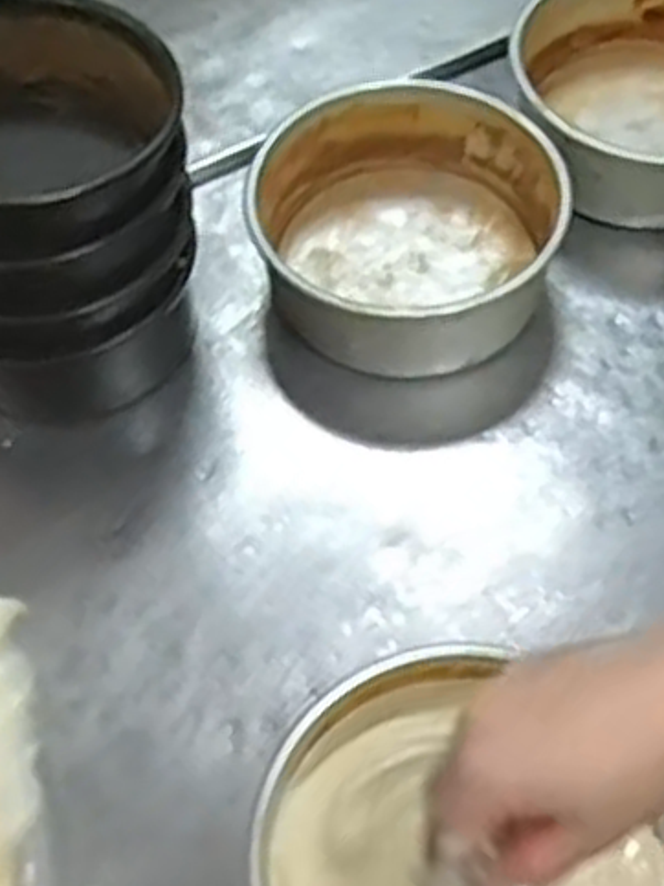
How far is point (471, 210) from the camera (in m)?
0.738
